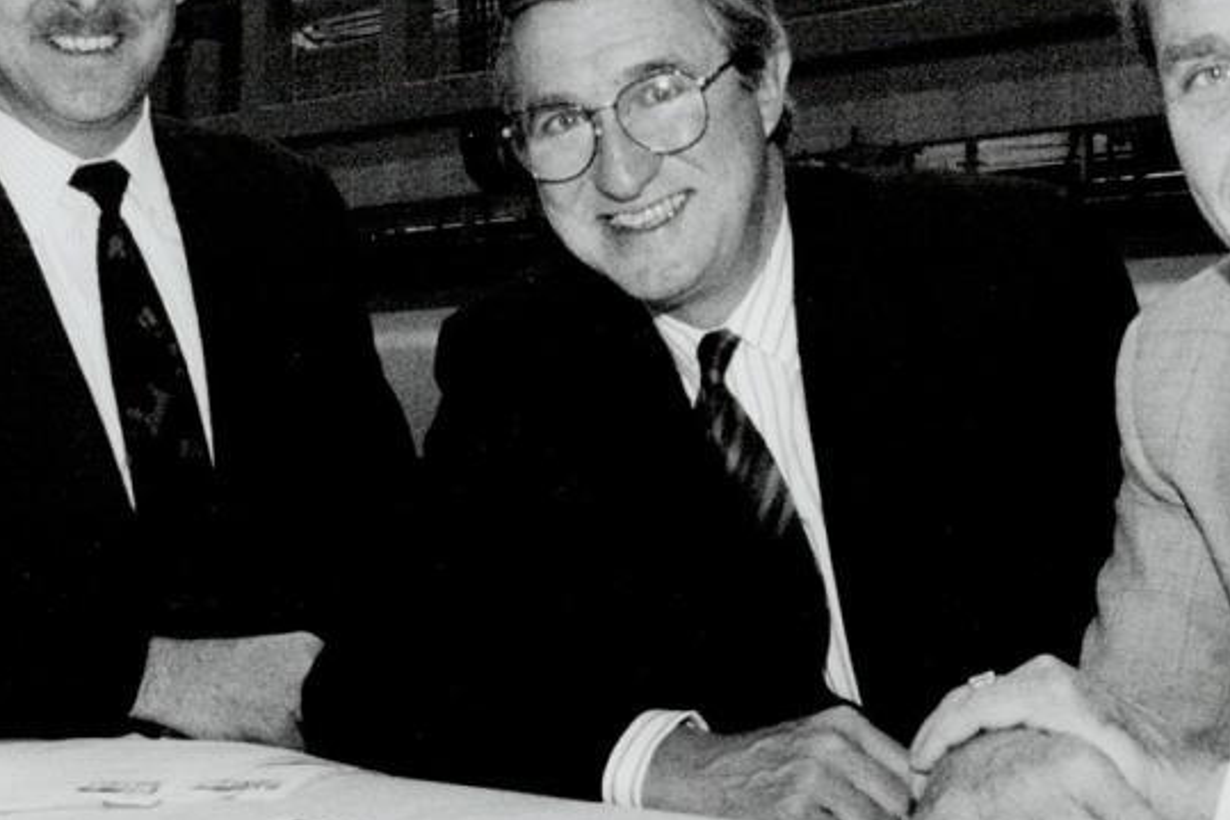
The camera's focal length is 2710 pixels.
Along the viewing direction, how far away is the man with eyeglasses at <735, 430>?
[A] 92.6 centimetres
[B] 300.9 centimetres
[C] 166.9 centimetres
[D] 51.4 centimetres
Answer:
C
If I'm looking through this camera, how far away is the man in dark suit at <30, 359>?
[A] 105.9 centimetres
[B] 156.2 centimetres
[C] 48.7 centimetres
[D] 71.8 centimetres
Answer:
B
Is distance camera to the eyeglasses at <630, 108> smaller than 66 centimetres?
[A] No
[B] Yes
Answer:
A
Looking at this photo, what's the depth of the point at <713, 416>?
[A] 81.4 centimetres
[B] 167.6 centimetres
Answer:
B
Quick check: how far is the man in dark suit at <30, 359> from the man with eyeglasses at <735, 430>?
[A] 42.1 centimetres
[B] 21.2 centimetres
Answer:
A
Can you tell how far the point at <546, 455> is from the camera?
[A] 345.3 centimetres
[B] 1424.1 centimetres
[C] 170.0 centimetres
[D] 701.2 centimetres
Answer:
C
